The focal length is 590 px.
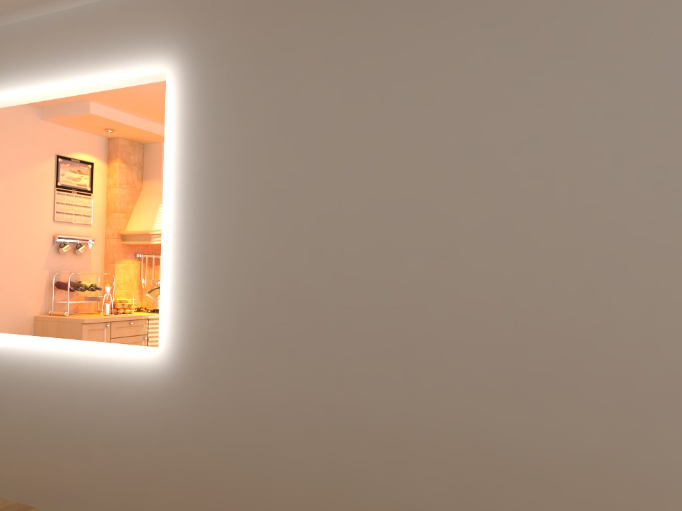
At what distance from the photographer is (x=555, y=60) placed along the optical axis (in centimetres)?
210

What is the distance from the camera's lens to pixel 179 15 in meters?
2.86

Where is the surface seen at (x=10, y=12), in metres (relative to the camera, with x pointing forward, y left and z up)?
(3.28, 1.83, 1.35)

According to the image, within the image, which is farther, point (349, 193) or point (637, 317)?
point (349, 193)

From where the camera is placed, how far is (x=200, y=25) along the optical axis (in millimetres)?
2804

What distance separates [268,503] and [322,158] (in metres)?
1.50

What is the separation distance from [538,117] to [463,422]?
1145 millimetres

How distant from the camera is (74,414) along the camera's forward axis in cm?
307

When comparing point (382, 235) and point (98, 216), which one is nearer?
point (382, 235)

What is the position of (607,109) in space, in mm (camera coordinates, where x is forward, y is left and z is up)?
(2015, -908, 499)

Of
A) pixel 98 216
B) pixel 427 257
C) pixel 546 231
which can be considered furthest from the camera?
pixel 98 216

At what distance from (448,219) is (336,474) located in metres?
1.13

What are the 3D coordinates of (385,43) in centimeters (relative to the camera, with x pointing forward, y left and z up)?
(238, -18, 86)

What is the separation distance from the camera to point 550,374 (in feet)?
6.77

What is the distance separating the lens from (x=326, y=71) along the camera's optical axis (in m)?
2.50

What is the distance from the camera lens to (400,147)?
234 cm

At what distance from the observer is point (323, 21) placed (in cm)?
251

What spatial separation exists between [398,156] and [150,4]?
1.58 metres

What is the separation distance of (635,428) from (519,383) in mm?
385

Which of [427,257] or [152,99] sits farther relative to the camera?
[152,99]

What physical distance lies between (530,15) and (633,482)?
165cm

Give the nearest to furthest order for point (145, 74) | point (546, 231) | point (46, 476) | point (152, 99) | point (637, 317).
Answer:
point (637, 317) → point (546, 231) → point (145, 74) → point (46, 476) → point (152, 99)

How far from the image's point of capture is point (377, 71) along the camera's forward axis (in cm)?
240
